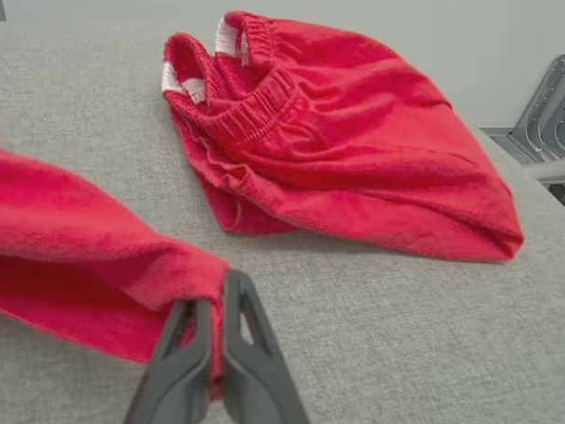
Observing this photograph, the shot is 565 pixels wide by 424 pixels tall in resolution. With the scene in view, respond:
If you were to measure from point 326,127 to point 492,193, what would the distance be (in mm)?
82

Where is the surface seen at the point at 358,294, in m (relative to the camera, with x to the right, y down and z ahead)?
(0.029, 0.033, 0.188)

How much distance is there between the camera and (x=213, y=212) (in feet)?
0.636

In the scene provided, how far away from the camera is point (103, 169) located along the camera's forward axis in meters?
0.199

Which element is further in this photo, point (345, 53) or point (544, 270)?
point (345, 53)

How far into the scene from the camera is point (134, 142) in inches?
8.61

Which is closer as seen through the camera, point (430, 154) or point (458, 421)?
point (458, 421)

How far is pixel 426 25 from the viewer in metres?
0.759

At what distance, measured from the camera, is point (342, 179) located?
206 mm

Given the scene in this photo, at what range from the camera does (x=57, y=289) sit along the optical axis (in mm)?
124

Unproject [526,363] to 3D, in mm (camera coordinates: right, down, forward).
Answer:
(89, 56, 184)

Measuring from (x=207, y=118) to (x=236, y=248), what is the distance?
5.8 cm

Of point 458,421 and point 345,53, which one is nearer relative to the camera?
point 458,421

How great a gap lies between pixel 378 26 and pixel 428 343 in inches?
25.80

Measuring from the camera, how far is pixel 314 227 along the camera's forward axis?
18.9cm

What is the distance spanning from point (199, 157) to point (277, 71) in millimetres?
51

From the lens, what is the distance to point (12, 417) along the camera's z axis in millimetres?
119

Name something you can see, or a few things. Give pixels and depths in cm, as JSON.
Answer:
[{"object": "elastic waistband", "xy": [262, 112], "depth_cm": 19.3}]
